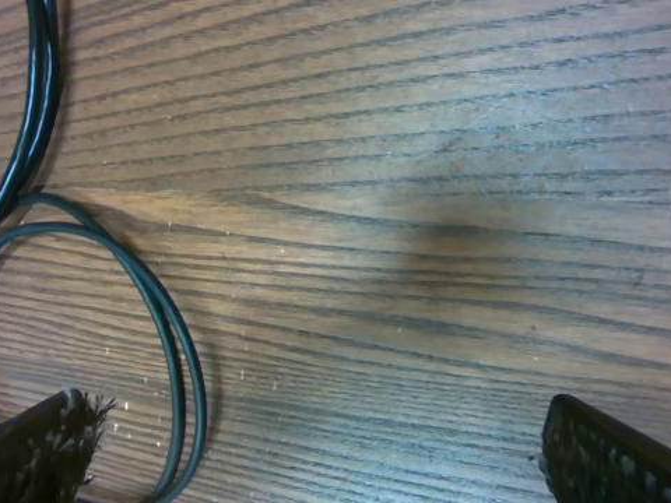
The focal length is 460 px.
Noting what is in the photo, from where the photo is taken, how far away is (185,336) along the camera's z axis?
0.164 meters

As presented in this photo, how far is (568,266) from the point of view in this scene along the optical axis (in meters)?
0.133

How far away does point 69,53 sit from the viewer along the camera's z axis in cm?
17.3

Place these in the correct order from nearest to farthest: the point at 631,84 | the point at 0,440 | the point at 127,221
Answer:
the point at 0,440 < the point at 631,84 < the point at 127,221

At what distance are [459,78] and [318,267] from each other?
7.4cm

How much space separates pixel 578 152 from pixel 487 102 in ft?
0.097

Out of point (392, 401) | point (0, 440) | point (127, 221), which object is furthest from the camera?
point (127, 221)

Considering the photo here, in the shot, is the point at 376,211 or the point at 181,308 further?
the point at 181,308

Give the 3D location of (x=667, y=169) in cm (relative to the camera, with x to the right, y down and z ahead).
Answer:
(9.1, -2.2, 12.5)

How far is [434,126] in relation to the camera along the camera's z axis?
0.459ft

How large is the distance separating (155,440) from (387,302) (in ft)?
0.351

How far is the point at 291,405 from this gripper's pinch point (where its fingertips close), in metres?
0.067

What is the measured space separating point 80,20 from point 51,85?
0.028 metres

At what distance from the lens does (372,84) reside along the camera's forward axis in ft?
0.473

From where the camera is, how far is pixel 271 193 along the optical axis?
155 millimetres

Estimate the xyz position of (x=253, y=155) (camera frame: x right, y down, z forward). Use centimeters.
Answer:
(-2.8, -3.3, 15.6)

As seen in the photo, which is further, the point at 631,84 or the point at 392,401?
the point at 392,401

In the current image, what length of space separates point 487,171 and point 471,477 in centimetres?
9.6

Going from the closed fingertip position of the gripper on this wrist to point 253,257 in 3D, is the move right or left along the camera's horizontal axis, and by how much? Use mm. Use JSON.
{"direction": "left", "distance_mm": 26}

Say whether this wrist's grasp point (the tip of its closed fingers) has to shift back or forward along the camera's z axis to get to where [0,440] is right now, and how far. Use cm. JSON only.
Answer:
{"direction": "back", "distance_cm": 2.7}

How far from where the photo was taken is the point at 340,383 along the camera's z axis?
15.3 centimetres

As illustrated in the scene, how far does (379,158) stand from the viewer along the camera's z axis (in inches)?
5.70

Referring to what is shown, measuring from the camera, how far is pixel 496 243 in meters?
0.137

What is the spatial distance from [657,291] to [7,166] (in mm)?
238

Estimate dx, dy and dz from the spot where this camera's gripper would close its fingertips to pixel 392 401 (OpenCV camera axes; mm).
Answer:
(21, 15, 54)

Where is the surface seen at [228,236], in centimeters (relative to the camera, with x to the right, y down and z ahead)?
(-3.8, -0.5, 16.0)

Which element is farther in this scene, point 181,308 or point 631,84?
point 181,308
